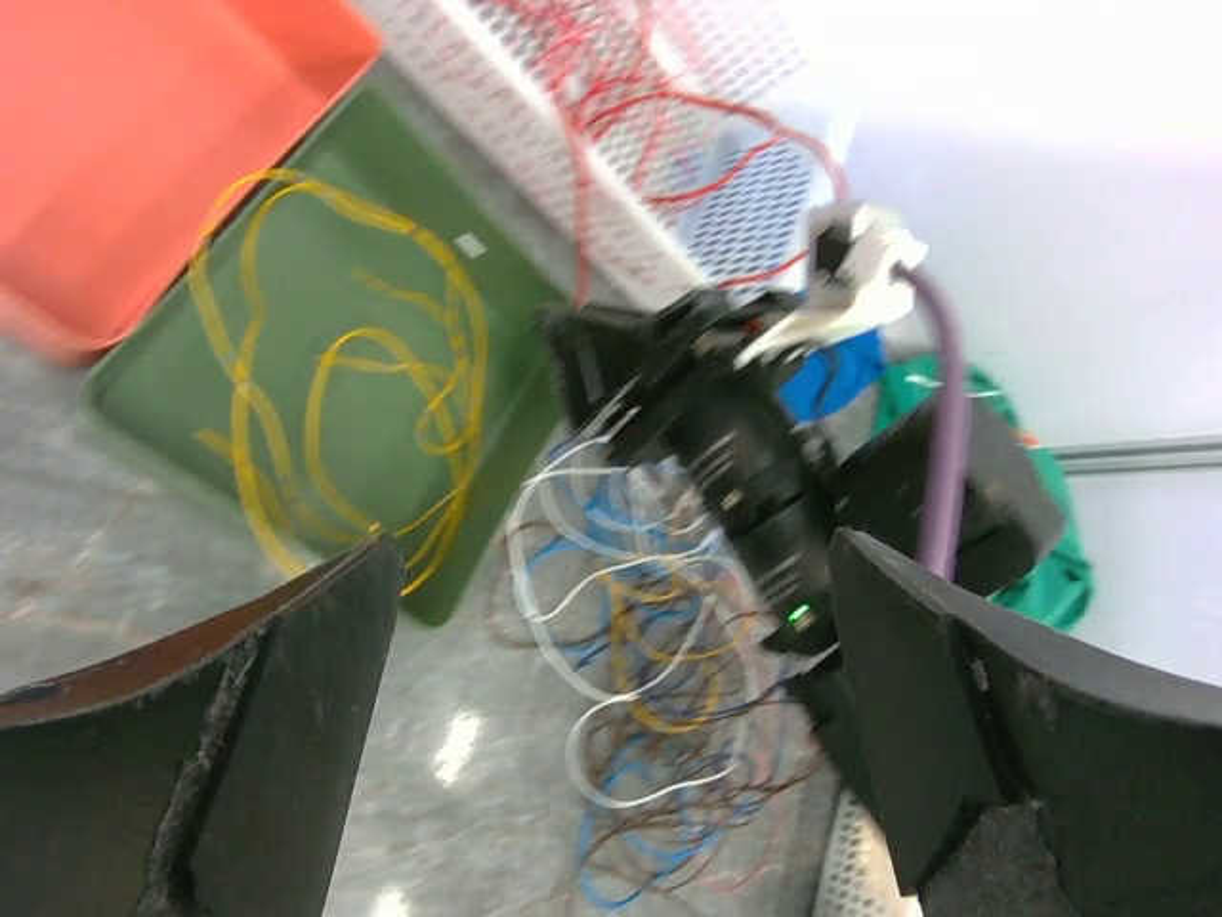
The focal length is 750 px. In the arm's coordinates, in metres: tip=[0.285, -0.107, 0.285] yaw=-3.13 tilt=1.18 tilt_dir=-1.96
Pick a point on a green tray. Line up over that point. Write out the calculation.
Green tray: pixel (159, 390)
Where the gripper would land: (211, 561)
Gap right in the image ~ -0.028 m
Gap up in the image ~ 0.076 m
Image right, in the arm's axes = (cos(yaw), sin(yaw)) = (cos(-3.13), sin(-3.13)) = (-1.000, -0.012)
Image up, in the arm's axes = (-sin(yaw), cos(yaw)) = (0.012, -1.000)
Move = gap right * image right + gap up * image up = -0.028 * (-1.000, -0.012) + 0.076 * (0.012, -1.000) = (0.029, -0.076) m
New position = tip + move = (0.285, -0.107) + (0.029, -0.076) = (0.314, -0.183) m
Distance to move = sqrt(0.029**2 + (-0.076)**2) = 0.081 m
Already lined up (within 0.02 m)? 0.081 >= 0.02, so no
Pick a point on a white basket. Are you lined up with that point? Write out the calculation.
White basket: pixel (468, 52)
Where the gripper would land: (211, 561)
Gap right in the image ~ 0.070 m
Gap up in the image ~ 0.243 m
Image right, in the arm's axes = (cos(yaw), sin(yaw)) = (cos(-3.13), sin(-3.13)) = (-1.000, -0.012)
Image up, in the arm's axes = (-sin(yaw), cos(yaw)) = (0.012, -1.000)
Move = gap right * image right + gap up * image up = 0.070 * (-1.000, -0.012) + 0.243 * (0.012, -1.000) = (-0.067, -0.244) m
New position = tip + move = (0.285, -0.107) + (-0.067, -0.244) = (0.218, -0.351) m
Distance to move = sqrt((-0.067)**2 + (-0.244)**2) = 0.253 m
Lined up (within 0.02 m)? 0.253 >= 0.02, so no
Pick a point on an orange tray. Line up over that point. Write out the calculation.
Orange tray: pixel (138, 104)
Where the gripper would land: (211, 561)
Gap right in the image ~ -0.047 m
Gap up in the image ~ 0.207 m
Image right, in the arm's axes = (cos(yaw), sin(yaw)) = (cos(-3.13), sin(-3.13)) = (-1.000, -0.012)
Image up, in the arm's axes = (-sin(yaw), cos(yaw)) = (0.012, -1.000)
Move = gap right * image right + gap up * image up = -0.047 * (-1.000, -0.012) + 0.207 * (0.012, -1.000) = (0.049, -0.206) m
New position = tip + move = (0.285, -0.107) + (0.049, -0.206) = (0.334, -0.313) m
Distance to move = sqrt(0.049**2 + (-0.206)**2) = 0.212 m
Already lined up (within 0.02 m)? 0.212 >= 0.02, so no
